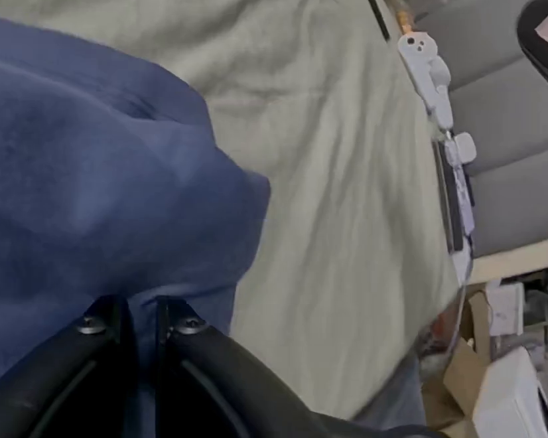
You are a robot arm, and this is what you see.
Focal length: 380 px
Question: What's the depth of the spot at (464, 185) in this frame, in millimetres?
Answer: 656

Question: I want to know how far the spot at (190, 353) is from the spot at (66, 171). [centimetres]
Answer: 6

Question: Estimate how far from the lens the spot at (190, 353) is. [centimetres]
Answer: 8

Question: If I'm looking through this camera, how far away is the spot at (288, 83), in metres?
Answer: 0.26

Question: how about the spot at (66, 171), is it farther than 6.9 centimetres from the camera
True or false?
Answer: True

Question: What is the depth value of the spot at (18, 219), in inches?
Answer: 4

